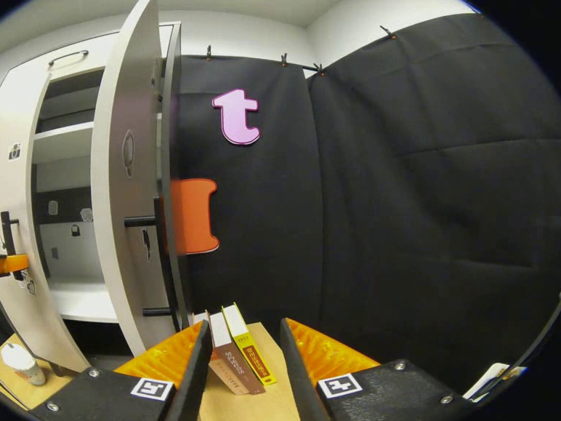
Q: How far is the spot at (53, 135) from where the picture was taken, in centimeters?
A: 12.6 cm
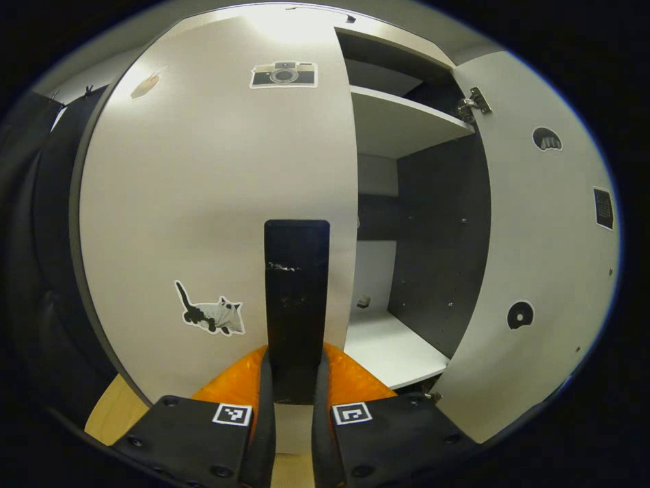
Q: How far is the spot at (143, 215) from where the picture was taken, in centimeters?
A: 11.0 cm
